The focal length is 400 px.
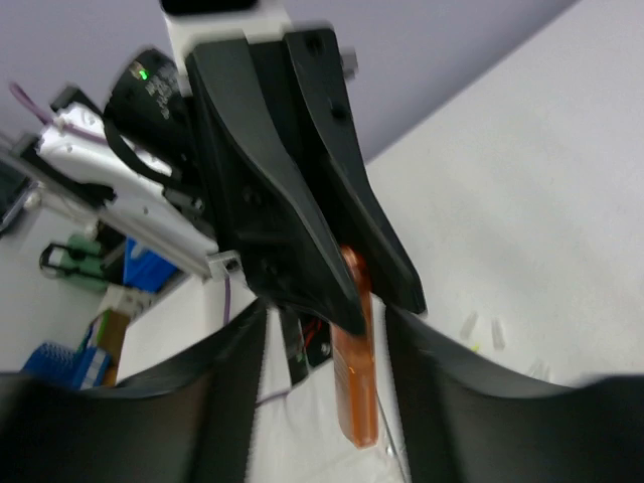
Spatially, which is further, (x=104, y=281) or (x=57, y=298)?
(x=57, y=298)

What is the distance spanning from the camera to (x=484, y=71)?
72.6cm

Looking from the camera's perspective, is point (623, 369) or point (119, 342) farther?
point (119, 342)

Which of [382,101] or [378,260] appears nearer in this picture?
[378,260]

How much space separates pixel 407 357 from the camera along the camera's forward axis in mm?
104

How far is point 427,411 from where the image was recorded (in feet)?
0.274

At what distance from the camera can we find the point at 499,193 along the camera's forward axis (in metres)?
0.538

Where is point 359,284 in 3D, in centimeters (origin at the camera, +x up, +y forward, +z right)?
(-1.1, 11.8, 0.9)

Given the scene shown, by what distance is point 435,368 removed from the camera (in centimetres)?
8.5

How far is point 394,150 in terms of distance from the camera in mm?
727

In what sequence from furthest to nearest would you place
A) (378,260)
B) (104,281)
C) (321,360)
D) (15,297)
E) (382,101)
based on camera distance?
(15,297) > (104,281) > (382,101) > (321,360) > (378,260)

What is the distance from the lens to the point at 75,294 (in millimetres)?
2583

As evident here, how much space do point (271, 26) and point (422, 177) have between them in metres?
0.518

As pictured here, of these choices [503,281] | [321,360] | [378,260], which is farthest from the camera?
[321,360]

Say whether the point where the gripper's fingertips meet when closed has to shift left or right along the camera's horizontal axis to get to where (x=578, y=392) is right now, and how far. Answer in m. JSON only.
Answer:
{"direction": "right", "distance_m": 0.026}

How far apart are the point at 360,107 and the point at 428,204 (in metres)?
0.246

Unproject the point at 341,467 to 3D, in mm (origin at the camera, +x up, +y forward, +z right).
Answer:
(-259, 463, 14)

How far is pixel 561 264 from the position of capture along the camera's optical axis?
1.434ft

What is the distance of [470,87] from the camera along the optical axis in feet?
2.272

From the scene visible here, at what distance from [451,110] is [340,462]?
579mm

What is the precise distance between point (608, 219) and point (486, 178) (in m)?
0.172

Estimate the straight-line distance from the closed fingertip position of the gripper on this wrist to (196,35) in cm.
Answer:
11.3

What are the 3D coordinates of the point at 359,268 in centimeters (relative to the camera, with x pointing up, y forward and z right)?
(-0.6, 12.1, 0.9)

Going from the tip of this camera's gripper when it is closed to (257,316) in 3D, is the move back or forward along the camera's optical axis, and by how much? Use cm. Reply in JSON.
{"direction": "back", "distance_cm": 2.6}

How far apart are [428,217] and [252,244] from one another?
18.58 inches

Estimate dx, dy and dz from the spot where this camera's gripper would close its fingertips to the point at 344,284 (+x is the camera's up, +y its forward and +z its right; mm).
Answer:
(8, -39, 6)

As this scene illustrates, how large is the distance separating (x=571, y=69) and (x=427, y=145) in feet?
0.758
